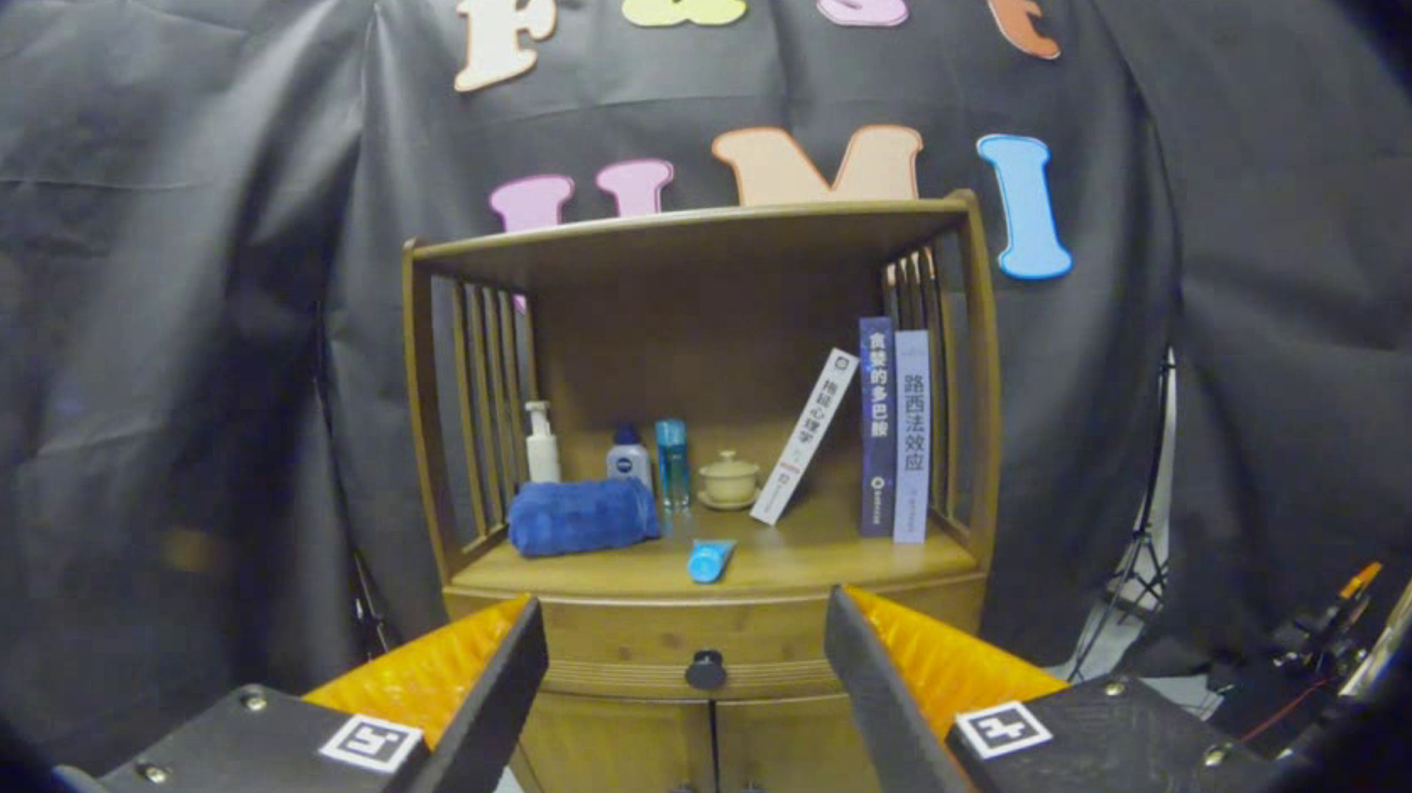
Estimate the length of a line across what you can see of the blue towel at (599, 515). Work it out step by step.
Actual span: about 16.7 cm
Edges: (510, 522), (657, 511)
Apparent span = sqrt((657 - 510)^2 + (522 - 511)^2) = 147 px
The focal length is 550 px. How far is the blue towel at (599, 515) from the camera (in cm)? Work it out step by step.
Distance from the camera = focal length * actual span / apparent span = 550 * 16.7 / 147 = 62.5 cm
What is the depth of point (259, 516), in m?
0.665
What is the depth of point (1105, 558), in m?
0.877
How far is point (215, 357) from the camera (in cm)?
58.6
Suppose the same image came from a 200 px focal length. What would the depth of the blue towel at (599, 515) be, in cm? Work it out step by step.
Distance from the camera = focal length * actual span / apparent span = 200 * 16.7 / 147 = 22.7 cm
